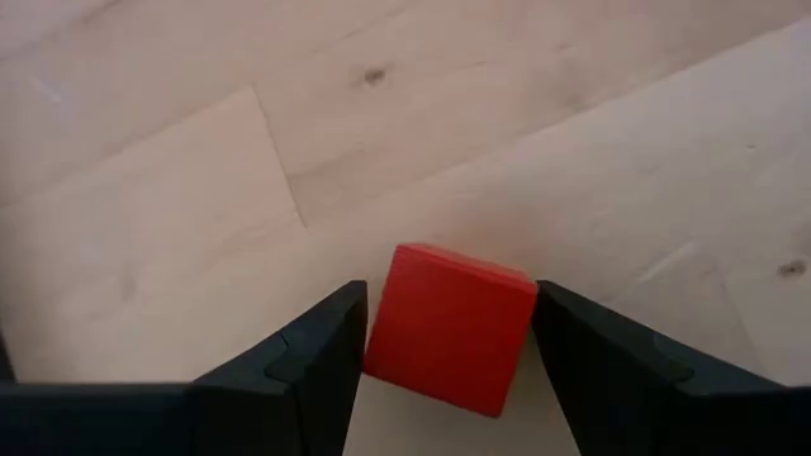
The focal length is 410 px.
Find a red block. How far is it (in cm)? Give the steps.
Location: (446, 327)
Opposite edges: (378, 305), (522, 349)
Size in pixels = √((522 - 378)² + (349 - 305)²) = 151 px
Actual size ≈ 3.0 cm
Depth = focal length × actual size / size in pixels = 410 × 3.0 / 151 = 8.1 cm
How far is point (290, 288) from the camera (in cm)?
11.6
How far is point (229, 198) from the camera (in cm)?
11.9
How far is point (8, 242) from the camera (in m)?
0.13
